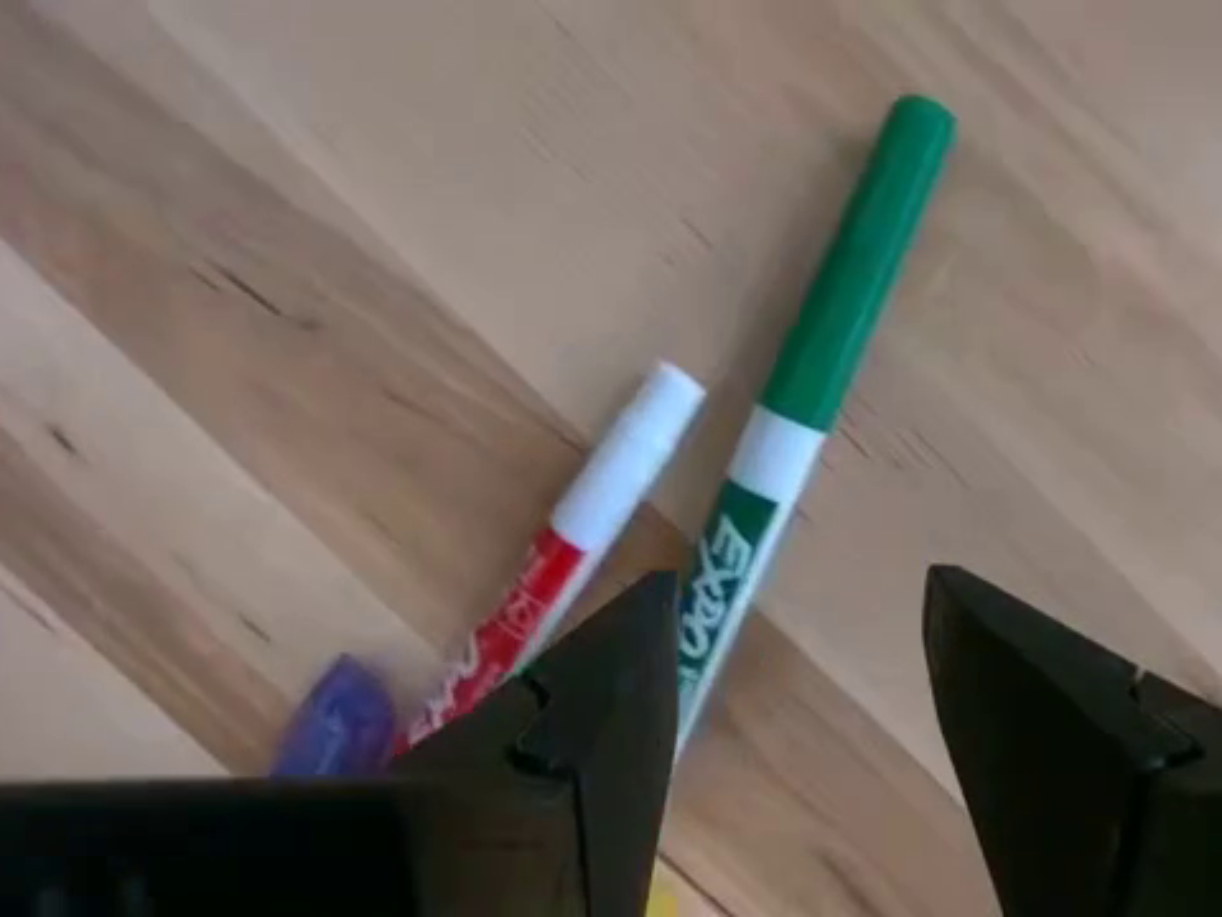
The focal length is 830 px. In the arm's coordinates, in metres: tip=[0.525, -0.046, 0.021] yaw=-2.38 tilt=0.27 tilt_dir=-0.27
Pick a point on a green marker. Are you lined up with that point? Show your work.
Green marker: pixel (813, 383)
Spot straight below the gripper: (816, 562)
Gap right in the picture: about -0.001 m
Gap up in the picture: about 0.028 m
Picture right, in the arm's axes = (cos(yaw), sin(yaw)) = (cos(-2.38), sin(-2.38)) = (-0.724, -0.690)
Picture up, in the arm's axes = (-sin(yaw), cos(yaw)) = (0.690, -0.724)
Move = gap right * picture right + gap up * picture up = -0.001 * (-0.724, -0.690) + 0.028 * (0.690, -0.724) = (0.020, -0.020) m
New position = tip + move = (0.525, -0.046) + (0.020, -0.020) = (0.545, -0.066) m
Distance to move = sqrt(0.020^2 + (-0.020)^2) = 0.028 m
Lined up (within 0.02 m)? 0.028 >= 0.02, so no
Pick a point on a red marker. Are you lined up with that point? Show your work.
Red marker: pixel (574, 551)
Spot straight below the gripper: (816, 562)
Gap right in the picture: about -0.037 m
Gap up in the picture: about 0.002 m
Picture right, in the arm's axes = (cos(yaw), sin(yaw)) = (cos(-2.38), sin(-2.38)) = (-0.724, -0.690)
Picture up, in the arm's axes = (-sin(yaw), cos(yaw)) = (0.690, -0.724)
Move = gap right * picture right + gap up * picture up = -0.037 * (-0.724, -0.690) + 0.002 * (0.690, -0.724) = (0.028, 0.024) m
New position = tip + move = (0.525, -0.046) + (0.028, 0.024) = (0.553, -0.022) m
Distance to move = sqrt(0.028^2 + 0.024^2) = 0.037 m
Lined up (within 0.02 m)? 0.037 >= 0.02, so no
